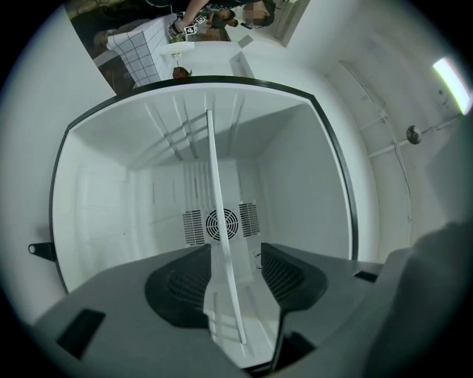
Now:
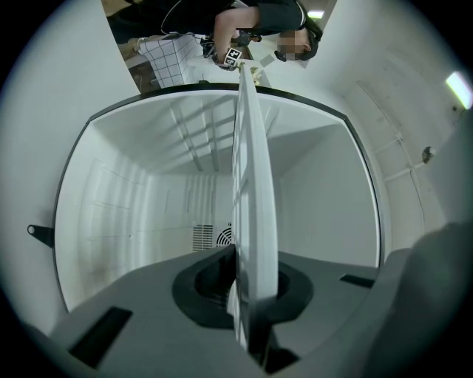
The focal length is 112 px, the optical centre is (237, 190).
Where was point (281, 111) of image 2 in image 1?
[246, 98]
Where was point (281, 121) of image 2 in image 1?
[248, 107]
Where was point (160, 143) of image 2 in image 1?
[140, 140]
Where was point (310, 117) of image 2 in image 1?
[275, 100]
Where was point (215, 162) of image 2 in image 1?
[194, 152]
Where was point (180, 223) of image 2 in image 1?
[170, 212]
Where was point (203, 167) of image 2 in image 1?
[184, 157]
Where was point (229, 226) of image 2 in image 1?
[214, 208]
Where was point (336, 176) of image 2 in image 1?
[305, 152]
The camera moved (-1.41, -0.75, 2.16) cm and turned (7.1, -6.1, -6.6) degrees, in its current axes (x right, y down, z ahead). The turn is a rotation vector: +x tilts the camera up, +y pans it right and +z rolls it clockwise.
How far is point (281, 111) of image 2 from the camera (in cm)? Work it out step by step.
In image 1: (246, 98)
Lens distortion: too large to triangulate
Depth by eye ≈ 12.0 cm
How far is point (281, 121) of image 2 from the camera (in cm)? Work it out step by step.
In image 1: (248, 107)
Lens distortion: too large to triangulate
Depth by eye ≈ 13.4 cm
